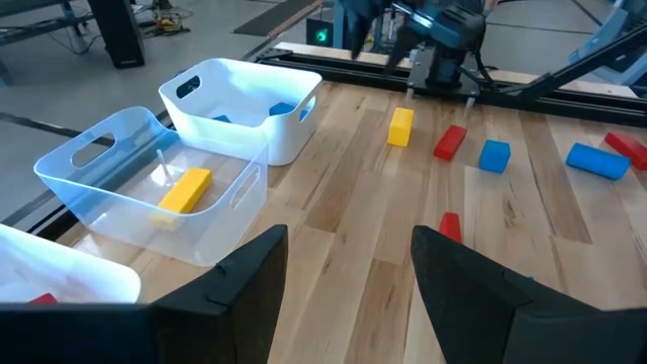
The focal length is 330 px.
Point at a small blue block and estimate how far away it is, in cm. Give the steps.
Pixel: (495, 153)
Edges: (491, 171), (498, 142)
Span in the image = sqrt((498 - 491)^2 + (171 - 142)^2) = 30 px
Physical span: about 4.0 cm
Distance = focal length * physical span / span in the image = 330 * 4.0 / 30 = 44.0 cm
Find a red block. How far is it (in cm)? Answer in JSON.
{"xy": [446, 148], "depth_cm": 45.5}
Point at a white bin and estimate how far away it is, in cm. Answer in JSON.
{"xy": [233, 89], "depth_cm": 53.7}
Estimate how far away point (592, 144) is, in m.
0.492
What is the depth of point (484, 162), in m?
0.436
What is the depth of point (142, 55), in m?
2.879
